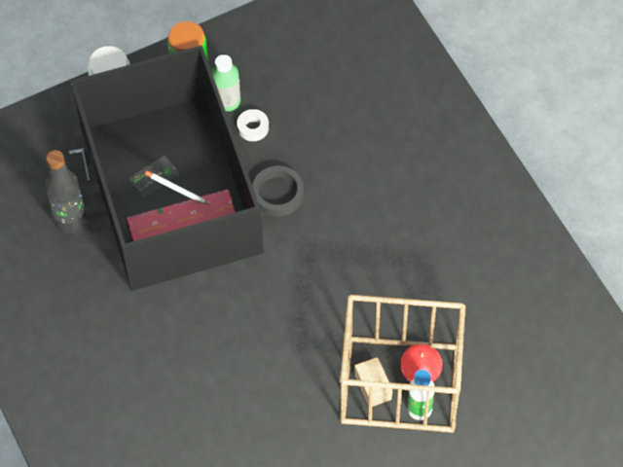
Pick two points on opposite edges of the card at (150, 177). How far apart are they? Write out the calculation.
True size ≈ 8.2 cm
Opposite edges: (136, 187), (172, 164)
Size in the image = √((172 - 136)² + (187 - 164)²) = 43 px
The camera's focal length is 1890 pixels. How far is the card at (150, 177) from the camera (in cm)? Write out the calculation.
Distance = focal length · true size / size in the image = 1890 · 8.2 / 43 = 360.4 cm
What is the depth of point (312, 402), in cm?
342.7
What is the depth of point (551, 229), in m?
3.59
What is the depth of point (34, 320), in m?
3.51
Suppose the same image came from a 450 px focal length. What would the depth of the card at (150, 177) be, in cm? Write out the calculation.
Distance = focal length · true size / size in the image = 450 · 8.2 / 43 = 85.8 cm
